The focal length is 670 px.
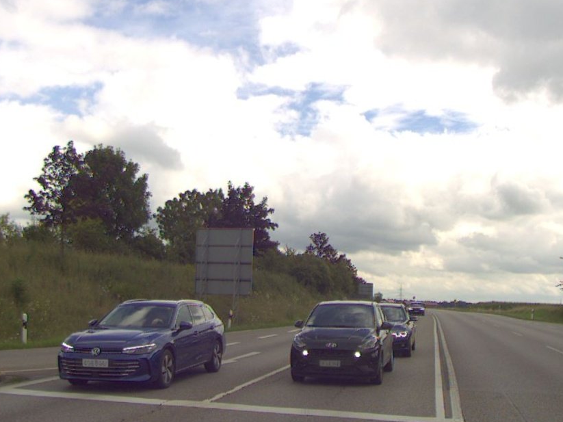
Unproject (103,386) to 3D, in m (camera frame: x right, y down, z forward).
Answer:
(-2.88, 2.71, 10.51)

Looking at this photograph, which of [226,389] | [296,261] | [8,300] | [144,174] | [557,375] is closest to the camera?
[226,389]

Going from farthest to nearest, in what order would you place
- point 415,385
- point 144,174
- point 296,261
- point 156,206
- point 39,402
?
point 296,261, point 156,206, point 144,174, point 415,385, point 39,402

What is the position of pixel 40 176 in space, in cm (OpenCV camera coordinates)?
(-1225, -166, 3379)

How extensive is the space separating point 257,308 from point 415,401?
37653 mm

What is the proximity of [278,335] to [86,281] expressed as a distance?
12.5 metres

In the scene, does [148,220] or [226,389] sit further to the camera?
[148,220]

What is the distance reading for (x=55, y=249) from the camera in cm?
3437

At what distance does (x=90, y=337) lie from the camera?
10652 millimetres

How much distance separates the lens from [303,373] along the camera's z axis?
1251 centimetres

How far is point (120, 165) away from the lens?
50513 mm

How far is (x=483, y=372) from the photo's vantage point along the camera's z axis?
13516 mm

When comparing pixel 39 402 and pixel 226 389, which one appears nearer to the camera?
pixel 39 402

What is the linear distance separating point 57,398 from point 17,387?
142cm

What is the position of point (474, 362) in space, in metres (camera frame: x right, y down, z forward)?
(4.44, 3.37, 15.55)

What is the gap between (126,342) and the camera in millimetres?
10655

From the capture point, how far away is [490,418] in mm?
8271

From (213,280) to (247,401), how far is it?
32.0 metres

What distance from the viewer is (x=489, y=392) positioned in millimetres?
10491

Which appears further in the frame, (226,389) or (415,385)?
(415,385)

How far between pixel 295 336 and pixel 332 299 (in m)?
64.8

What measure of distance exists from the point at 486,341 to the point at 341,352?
12.9 metres

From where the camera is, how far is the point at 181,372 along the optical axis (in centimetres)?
1258
